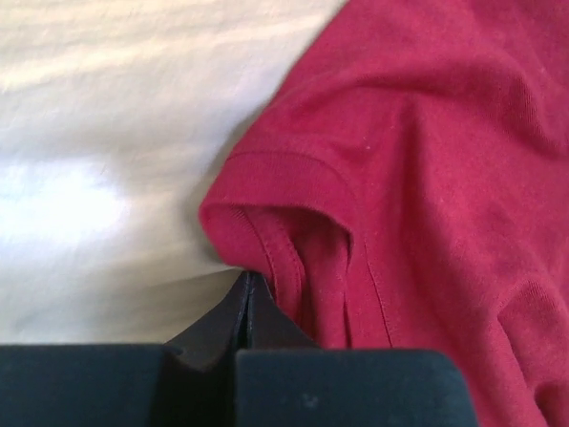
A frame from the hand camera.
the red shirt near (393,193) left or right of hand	Right
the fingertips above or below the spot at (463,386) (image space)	Above
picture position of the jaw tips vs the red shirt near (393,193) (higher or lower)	Lower
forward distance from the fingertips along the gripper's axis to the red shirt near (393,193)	0.03 meters
